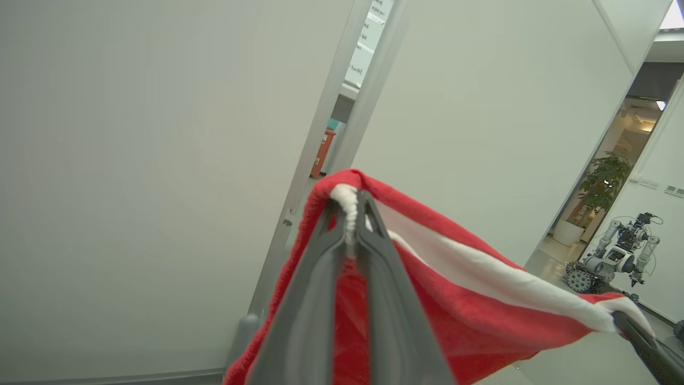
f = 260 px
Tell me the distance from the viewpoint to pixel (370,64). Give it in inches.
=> Approximately 19.5 in.
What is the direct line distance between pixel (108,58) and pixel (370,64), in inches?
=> Approximately 15.9 in.
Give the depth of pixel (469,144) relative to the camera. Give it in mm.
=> Approximately 671 mm.
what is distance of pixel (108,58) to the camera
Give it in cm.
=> Approximately 33.4 cm.
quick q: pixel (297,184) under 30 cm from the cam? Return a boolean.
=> False
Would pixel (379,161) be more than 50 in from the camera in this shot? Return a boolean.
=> False
